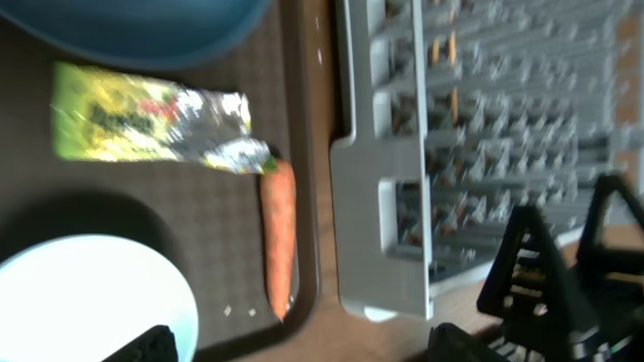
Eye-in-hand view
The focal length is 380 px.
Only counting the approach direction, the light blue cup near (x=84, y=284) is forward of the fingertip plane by 12.5 cm.
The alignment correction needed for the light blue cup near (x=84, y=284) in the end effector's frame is 13.7 cm left and 7.7 cm down.
